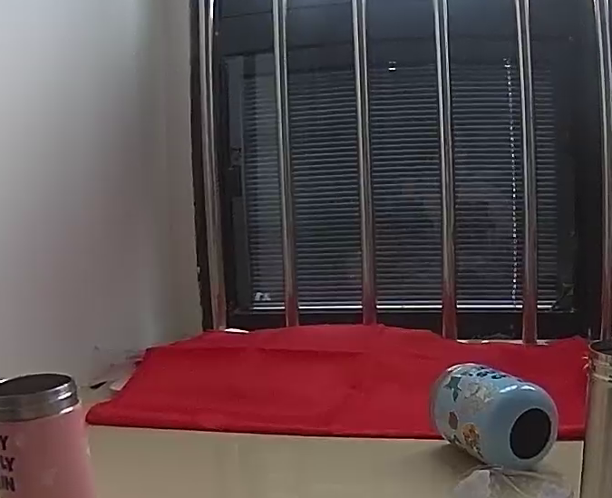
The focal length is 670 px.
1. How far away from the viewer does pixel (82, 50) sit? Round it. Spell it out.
Thirty-eight inches
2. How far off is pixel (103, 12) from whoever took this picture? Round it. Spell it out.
Forty inches
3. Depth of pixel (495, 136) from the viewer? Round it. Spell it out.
Forty-two inches
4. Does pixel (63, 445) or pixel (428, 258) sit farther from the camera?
Pixel (428, 258)
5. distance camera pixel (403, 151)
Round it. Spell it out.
Forty-three inches
